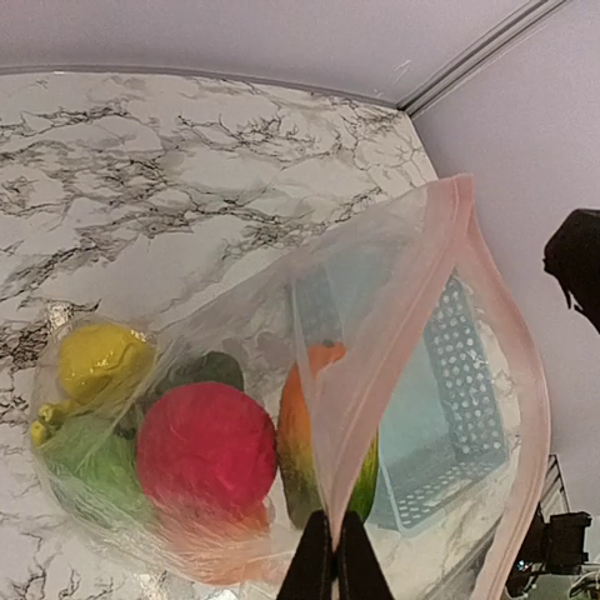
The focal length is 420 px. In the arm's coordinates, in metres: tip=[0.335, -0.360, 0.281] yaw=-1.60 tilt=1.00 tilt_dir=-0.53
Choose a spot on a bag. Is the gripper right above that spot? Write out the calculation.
Bag: pixel (166, 469)
Going straight down, the gripper lands at: (182, 496)
Gap right in the picture ≈ -0.008 m
Gap up in the picture ≈ 0.014 m
Picture right, in the arm's axes = (cos(yaw), sin(yaw)) = (cos(-1.60), sin(-1.60)) = (-0.029, -1.000)
Picture up, in the arm's axes = (-sin(yaw), cos(yaw)) = (1.000, -0.029)
Move = gap right × picture right + gap up × picture up = -0.008 × (-0.029, -1.000) + 0.014 × (1.000, -0.029) = (0.014, 0.008) m
Target = tip + move = (0.335, -0.360) + (0.014, 0.008) = (0.349, -0.352) m
Length of the move = √(0.014² + 0.008²) = 0.016 m
Lined up (within 0.02 m)? 0.016 < 0.02, so yes
